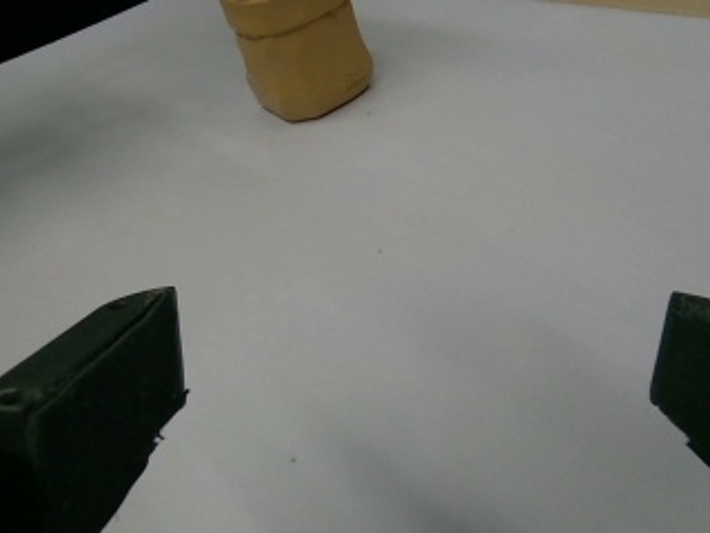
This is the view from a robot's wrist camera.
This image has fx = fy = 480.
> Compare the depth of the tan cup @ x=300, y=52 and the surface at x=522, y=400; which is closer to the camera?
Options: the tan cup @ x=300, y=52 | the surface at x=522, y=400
the surface at x=522, y=400
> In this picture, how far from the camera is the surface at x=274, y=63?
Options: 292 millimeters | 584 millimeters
292 millimeters
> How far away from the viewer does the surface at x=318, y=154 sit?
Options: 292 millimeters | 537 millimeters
292 millimeters
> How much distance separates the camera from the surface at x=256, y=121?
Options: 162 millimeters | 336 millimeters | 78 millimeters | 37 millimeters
336 millimeters
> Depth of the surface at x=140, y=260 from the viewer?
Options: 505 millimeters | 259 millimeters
259 millimeters
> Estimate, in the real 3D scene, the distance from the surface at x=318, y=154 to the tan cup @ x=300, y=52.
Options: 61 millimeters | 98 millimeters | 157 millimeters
61 millimeters
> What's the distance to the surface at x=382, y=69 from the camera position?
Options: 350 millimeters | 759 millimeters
350 millimeters
